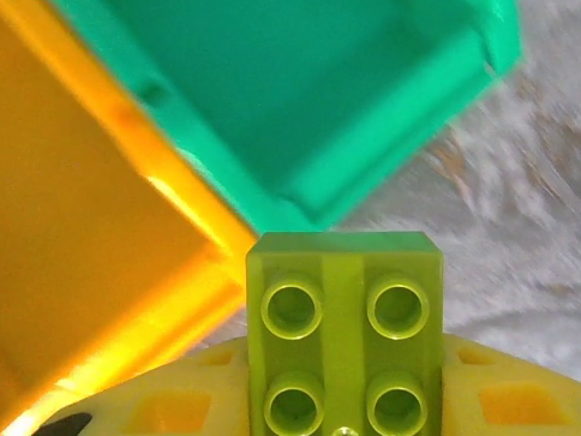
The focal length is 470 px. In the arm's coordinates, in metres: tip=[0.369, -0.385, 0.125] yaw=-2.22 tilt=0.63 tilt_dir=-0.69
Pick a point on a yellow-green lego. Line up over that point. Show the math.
Yellow-green lego: pixel (343, 317)
Where the gripper would land: (341, 364)
Error right in the picture ≈ 0.000 m
Error up in the picture ≈ 0.011 m
Picture right, in the arm's axes = (cos(yaw), sin(yaw)) = (cos(-2.22), sin(-2.22)) = (-0.605, -0.797)
Picture up, in the arm's axes = (-sin(yaw), cos(yaw)) = (0.797, -0.605)
Move = error right · picture right + error up · picture up = 0.000 · (-0.605, -0.797) + 0.011 · (0.797, -0.605) = (0.009, -0.007) m
New position = tip + move = (0.369, -0.385) + (0.009, -0.007) = (0.378, -0.392) m
Length of the move = √(0.009² + (-0.007)²) = 0.011 m
Lined up to begin with (within 0.02 m)? 0.011 < 0.02, so yes
